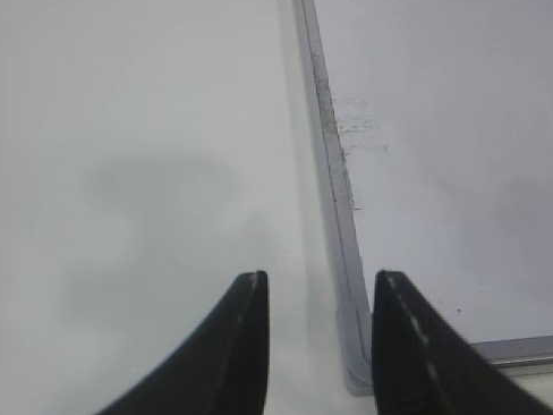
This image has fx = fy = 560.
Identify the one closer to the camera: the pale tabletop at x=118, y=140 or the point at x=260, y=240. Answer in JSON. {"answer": "point at x=260, y=240"}
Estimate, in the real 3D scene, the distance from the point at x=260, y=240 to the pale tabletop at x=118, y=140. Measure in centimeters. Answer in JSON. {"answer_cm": 13.9}
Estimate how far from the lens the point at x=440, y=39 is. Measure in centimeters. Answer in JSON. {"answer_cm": 45.7}
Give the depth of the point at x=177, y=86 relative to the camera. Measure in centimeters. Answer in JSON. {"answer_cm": 44.8}
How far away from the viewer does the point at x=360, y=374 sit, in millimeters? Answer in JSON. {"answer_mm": 301}
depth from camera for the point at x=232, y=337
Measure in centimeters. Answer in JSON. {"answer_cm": 9.1}
